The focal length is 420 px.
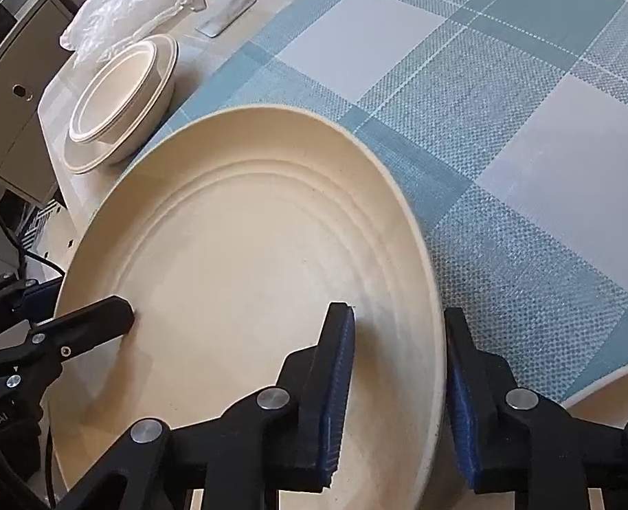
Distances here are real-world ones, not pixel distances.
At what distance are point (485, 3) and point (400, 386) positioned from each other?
23.5 cm

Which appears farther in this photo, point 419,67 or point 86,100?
point 86,100

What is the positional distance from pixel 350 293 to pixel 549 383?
81 mm

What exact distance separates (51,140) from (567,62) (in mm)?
733

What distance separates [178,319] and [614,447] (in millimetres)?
180

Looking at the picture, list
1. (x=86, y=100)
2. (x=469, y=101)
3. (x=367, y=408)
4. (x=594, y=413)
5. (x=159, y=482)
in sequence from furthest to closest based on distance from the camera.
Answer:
1. (x=86, y=100)
2. (x=469, y=101)
3. (x=367, y=408)
4. (x=594, y=413)
5. (x=159, y=482)

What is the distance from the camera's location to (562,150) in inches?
6.16

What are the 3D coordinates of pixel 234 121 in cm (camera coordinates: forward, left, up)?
(16.9, 3.5, 5.5)

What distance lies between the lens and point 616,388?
9.4 cm

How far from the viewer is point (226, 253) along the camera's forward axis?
0.183m

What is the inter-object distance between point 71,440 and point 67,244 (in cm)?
121.7

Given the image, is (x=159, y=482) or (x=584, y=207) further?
(x=584, y=207)

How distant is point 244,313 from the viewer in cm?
17.4

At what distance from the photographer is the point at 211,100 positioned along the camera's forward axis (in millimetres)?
295

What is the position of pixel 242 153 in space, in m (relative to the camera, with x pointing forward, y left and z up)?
(0.177, 0.032, 0.043)

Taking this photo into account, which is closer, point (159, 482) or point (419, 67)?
point (159, 482)

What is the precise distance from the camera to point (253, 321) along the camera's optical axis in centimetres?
17.1

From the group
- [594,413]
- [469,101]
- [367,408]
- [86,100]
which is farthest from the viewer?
[86,100]

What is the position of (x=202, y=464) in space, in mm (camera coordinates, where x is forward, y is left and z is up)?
(71, 23, -40)

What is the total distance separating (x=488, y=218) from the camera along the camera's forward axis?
16.4 cm

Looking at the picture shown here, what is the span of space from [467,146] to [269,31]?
0.193 metres

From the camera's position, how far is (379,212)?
0.427 feet

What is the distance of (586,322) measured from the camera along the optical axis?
0.133 metres
